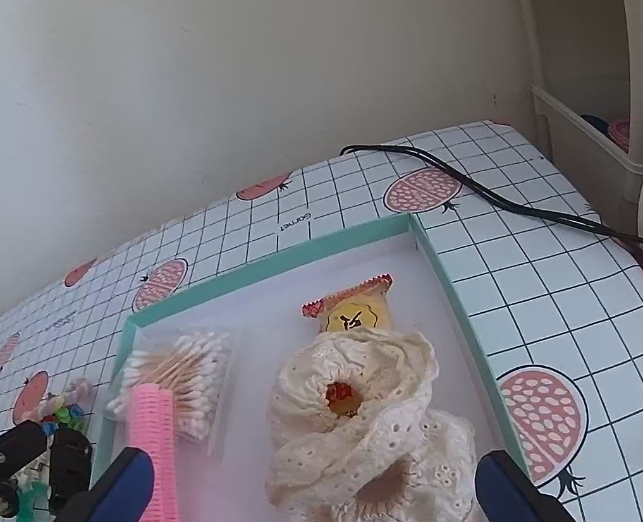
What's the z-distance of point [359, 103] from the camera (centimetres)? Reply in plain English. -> Close to 45.2 cm.
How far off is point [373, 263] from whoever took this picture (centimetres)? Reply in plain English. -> It's roughly 26.5 cm from the lens.
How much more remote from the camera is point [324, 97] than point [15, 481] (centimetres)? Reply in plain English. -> It's 25.5 cm farther away.
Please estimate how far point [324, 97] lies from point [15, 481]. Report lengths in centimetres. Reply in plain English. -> Estimated: 50.1 cm.
